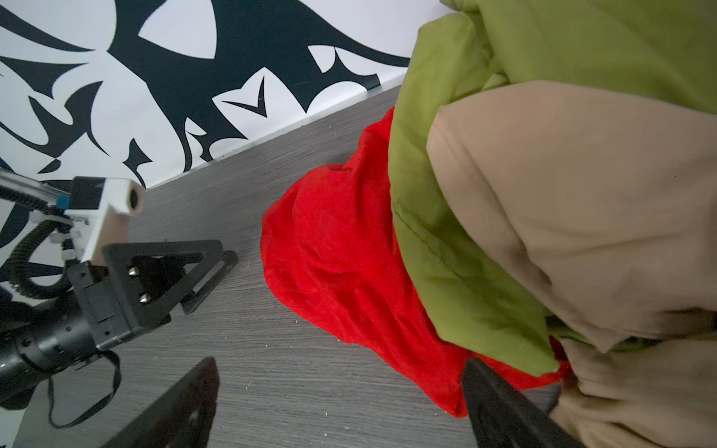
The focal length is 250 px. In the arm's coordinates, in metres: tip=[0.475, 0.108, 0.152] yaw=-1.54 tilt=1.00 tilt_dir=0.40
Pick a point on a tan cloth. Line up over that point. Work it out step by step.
Tan cloth: pixel (576, 174)
Where the gripper would land: (411, 359)
Offset right in the image ≈ 0.100 m
Offset up in the image ≈ 0.073 m
Image right, in the arm's axes = (cos(yaw), sin(yaw)) = (cos(-1.54), sin(-1.54)) = (0.031, -1.000)
Image up, in the arm's axes = (-sin(yaw), cos(yaw)) = (1.000, 0.031)
Move = offset right × image right + offset up × image up = 0.100 × (0.031, -1.000) + 0.073 × (1.000, 0.031) = (0.076, -0.098) m
Goal = tip + move = (0.475, 0.108) + (0.076, -0.098) = (0.551, 0.010) m
Length of the move = √(0.076² + (-0.098)²) = 0.124 m
Already lined up (within 0.02 m)? 0.124 ≥ 0.02, so no
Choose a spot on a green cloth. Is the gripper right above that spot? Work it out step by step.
Green cloth: pixel (641, 47)
Where the gripper would land: (411, 359)
Offset right in the image ≈ 0.149 m
Offset up in the image ≈ 0.139 m
Image right, in the arm's axes = (cos(yaw), sin(yaw)) = (cos(-1.54), sin(-1.54)) = (0.031, -1.000)
Image up, in the arm's axes = (-sin(yaw), cos(yaw)) = (1.000, 0.031)
Move = offset right × image right + offset up × image up = 0.149 × (0.031, -1.000) + 0.139 × (1.000, 0.031) = (0.144, -0.145) m
Goal = tip + move = (0.475, 0.108) + (0.144, -0.145) = (0.619, -0.037) m
Length of the move = √(0.144² + (-0.145)²) = 0.204 m
Lined up (within 0.02 m)? 0.204 ≥ 0.02, so no
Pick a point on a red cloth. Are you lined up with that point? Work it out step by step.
Red cloth: pixel (334, 271)
Where the gripper would land: (411, 359)
Offset right in the image ≈ -0.067 m
Offset up in the image ≈ 0.069 m
Image right, in the arm's axes = (cos(yaw), sin(yaw)) = (cos(-1.54), sin(-1.54)) = (0.031, -1.000)
Image up, in the arm's axes = (-sin(yaw), cos(yaw)) = (1.000, 0.031)
Move = offset right × image right + offset up × image up = -0.067 × (0.031, -1.000) + 0.069 × (1.000, 0.031) = (0.067, 0.069) m
Goal = tip + move = (0.475, 0.108) + (0.067, 0.069) = (0.542, 0.177) m
Length of the move = √(0.067² + 0.069²) = 0.096 m
Lined up (within 0.02 m)? 0.096 ≥ 0.02, so no
